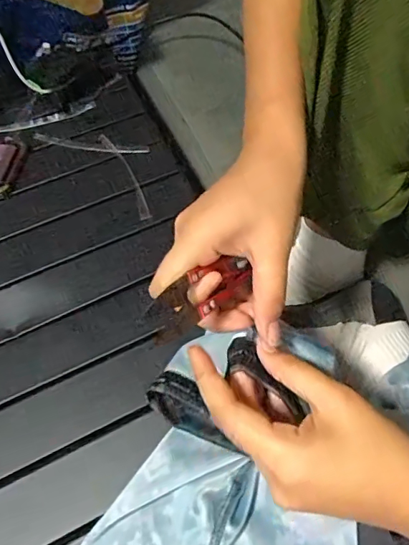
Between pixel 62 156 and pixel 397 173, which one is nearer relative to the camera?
pixel 397 173

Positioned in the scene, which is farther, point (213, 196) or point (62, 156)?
point (62, 156)

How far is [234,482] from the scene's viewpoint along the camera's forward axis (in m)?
0.351

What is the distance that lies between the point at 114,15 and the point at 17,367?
52.8 centimetres

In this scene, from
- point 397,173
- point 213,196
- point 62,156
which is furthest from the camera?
point 62,156

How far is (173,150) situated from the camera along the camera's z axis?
1.921 ft

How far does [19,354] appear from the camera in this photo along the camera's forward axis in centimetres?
43.8

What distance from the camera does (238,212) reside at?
257mm

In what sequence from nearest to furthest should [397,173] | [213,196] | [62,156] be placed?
[213,196]
[397,173]
[62,156]

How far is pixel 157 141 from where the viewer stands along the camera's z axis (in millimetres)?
569

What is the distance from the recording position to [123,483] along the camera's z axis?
1.226 ft

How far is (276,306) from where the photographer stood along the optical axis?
10.15 inches

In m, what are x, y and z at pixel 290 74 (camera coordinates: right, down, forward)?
(0.056, -0.127, 0.279)

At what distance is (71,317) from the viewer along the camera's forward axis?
1.483ft

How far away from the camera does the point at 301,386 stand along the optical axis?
0.247m

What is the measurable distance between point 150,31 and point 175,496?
0.632 meters

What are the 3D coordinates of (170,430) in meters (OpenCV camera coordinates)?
(-0.024, 0.122, 0.379)

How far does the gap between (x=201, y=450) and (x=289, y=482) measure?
15.2 cm

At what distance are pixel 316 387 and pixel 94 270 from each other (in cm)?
28.7

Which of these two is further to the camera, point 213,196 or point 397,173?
point 397,173

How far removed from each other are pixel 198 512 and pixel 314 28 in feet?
1.090

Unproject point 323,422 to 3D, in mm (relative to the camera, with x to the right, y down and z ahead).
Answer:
(60, 73, 230)

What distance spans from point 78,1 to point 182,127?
0.637 feet
